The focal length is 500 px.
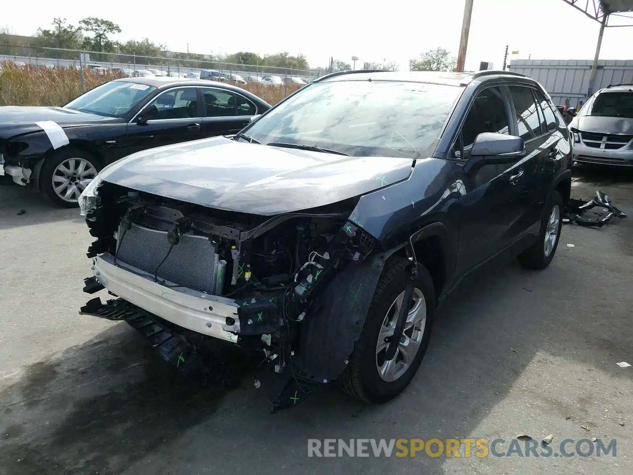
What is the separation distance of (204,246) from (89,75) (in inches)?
578

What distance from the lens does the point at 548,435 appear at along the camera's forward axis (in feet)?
9.37

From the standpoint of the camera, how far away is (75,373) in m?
3.22

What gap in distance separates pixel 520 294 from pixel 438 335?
1387 millimetres

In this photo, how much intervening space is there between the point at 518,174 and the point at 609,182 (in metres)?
8.39

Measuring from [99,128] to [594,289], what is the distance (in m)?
6.43

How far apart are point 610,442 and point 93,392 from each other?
302 cm

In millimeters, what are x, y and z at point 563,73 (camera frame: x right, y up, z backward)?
(10697, 7094, -21688)

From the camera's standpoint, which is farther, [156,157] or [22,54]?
[22,54]

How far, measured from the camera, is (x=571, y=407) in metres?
3.12

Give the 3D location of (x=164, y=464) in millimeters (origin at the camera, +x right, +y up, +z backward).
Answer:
(-756, -1125, -2484)

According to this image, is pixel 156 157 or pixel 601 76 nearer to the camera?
pixel 156 157

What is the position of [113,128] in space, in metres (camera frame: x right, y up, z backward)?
(-2.85, 1.53, -7.03)

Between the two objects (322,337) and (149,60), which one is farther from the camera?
(149,60)

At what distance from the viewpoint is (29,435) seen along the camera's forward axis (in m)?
2.65

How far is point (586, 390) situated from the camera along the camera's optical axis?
10.9ft

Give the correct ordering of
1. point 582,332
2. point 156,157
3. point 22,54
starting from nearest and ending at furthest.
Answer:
point 156,157, point 582,332, point 22,54

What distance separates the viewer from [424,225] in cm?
296

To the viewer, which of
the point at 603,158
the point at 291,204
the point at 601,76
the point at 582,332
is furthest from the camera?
the point at 601,76

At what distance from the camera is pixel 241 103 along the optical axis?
852 cm

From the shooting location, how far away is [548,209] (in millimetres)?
4930

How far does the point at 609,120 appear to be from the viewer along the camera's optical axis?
11.0 metres

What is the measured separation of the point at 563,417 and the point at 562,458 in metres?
0.39
